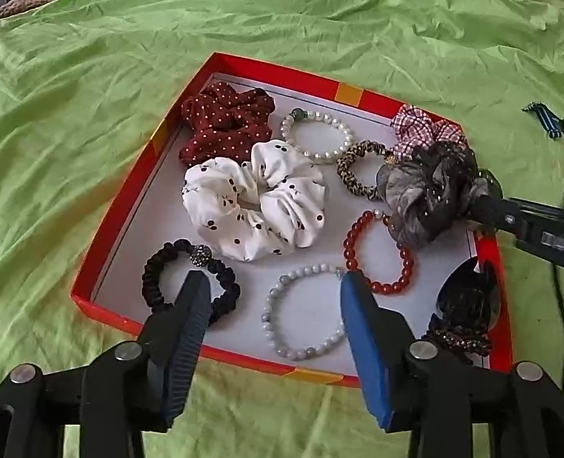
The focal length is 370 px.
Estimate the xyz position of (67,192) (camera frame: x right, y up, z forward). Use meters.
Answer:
(-0.154, 0.022, 0.231)

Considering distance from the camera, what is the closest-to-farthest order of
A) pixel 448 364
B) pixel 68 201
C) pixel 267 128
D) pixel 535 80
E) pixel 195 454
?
pixel 448 364 < pixel 195 454 < pixel 68 201 < pixel 267 128 < pixel 535 80

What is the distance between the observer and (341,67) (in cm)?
40.2

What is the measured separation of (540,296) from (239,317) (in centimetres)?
25.5

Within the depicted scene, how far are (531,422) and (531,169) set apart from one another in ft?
1.332

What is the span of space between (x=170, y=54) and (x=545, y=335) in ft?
1.455

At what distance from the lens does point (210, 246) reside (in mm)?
224

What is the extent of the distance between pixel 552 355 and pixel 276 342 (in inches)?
8.87

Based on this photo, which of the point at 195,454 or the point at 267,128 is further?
the point at 267,128

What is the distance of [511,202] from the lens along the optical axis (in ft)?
0.613

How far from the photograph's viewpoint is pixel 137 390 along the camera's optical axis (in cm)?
7.2

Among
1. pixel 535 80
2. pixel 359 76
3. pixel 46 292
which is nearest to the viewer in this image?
pixel 46 292

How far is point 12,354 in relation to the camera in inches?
6.35

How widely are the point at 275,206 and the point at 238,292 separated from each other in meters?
0.057

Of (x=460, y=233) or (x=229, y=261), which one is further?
(x=460, y=233)

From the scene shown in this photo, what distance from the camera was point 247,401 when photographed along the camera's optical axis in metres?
0.183

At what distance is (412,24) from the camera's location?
1.639 ft

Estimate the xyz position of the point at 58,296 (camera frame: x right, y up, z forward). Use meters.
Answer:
(-0.134, -0.045, 0.190)

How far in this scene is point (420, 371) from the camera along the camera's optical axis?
0.227 ft

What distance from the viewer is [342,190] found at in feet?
0.919

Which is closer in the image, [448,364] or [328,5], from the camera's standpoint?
[448,364]

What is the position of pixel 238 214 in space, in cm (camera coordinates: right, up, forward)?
(-2.6, 0.9, 22.2)

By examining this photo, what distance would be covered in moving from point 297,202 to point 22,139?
0.230 metres
